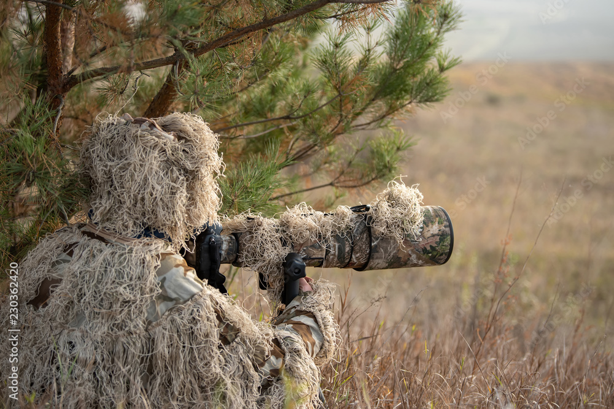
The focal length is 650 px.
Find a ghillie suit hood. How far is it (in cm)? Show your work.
Location: (151, 175)
Edges: (80, 164), (218, 187)
Apparent size = √((218 − 80)² + (187 − 164)²) = 140 px
Physical size ≈ 26.5 cm
Depth = focal length × physical size ÷ apparent size = 650 × 26.5 ÷ 140 = 123.0 cm
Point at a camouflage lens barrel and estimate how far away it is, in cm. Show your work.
Location: (369, 246)
Edges: (221, 256), (452, 241)
Apparent size = √((452 − 221)² + (256 − 241)²) = 231 px
Physical size ≈ 51.5 cm
Depth = focal length × physical size ÷ apparent size = 650 × 51.5 ÷ 231 = 144.9 cm
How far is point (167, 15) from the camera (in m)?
1.204
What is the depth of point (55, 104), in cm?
144.6
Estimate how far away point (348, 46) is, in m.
1.725
